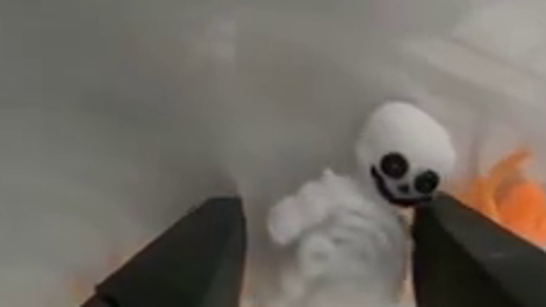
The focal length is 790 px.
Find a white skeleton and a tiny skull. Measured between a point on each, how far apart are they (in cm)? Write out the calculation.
White skeleton: pixel (334, 218), depth ≈ 10.6 cm
Tiny skull: pixel (404, 151), depth ≈ 10.4 cm
Offset across the image ≈ 1.3 cm
Depth offset = 10.6 - 10.4 = 0.2 cm
Straight-line distance = √(offset across the image² + depth offset²) = √(1.3² + 0.2²) = 1.3 cm
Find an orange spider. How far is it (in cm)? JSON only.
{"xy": [501, 192], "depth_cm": 11.4}
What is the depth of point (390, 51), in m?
0.100
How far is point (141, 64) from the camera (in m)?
0.093
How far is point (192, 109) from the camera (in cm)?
9.7
